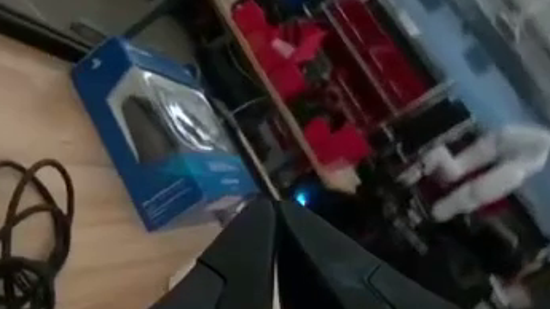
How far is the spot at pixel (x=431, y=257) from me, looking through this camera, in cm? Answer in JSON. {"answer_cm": 61.6}
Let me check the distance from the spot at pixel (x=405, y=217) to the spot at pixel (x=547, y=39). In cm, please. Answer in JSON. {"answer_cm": 395.9}
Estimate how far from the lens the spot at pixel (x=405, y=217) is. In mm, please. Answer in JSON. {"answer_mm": 680}
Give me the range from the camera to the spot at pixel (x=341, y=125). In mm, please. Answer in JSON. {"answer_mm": 2385}
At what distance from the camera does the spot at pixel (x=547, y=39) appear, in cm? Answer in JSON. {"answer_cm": 402.8}
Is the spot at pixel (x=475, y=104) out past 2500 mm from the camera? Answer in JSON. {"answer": true}
